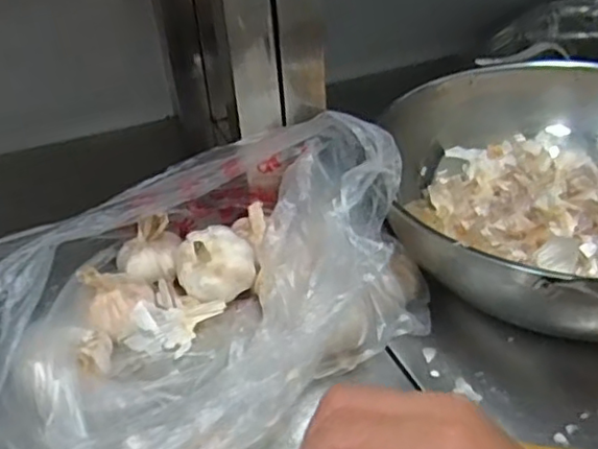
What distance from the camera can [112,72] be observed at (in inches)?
44.75

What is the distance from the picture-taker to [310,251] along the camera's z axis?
469 millimetres

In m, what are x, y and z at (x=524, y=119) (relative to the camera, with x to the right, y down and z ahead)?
(0.232, -0.108, 0.662)

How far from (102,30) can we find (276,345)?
856 mm

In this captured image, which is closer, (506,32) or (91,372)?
(91,372)

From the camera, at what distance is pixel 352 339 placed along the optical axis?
45.7cm

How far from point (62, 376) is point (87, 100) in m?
0.803

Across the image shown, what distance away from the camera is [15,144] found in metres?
1.113

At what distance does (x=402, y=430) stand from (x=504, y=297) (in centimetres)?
24.8

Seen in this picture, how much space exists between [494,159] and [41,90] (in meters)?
0.790

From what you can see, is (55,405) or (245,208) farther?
(245,208)

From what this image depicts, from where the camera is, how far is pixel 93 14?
1097 mm

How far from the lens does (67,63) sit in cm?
110.6

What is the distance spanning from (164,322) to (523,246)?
274mm

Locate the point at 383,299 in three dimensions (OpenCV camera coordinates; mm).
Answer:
(61, 53, 472)

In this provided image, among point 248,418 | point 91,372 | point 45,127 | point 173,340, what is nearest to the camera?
point 248,418

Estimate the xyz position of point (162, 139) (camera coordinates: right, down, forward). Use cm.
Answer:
(-17.2, -10.8, 84.5)

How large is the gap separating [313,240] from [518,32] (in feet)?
1.981

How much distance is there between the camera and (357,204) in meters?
0.492

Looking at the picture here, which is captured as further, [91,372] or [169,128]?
[169,128]

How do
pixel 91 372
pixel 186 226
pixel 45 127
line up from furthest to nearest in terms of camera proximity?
pixel 45 127, pixel 186 226, pixel 91 372

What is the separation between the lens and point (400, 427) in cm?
24.4

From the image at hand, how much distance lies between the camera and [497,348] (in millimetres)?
528
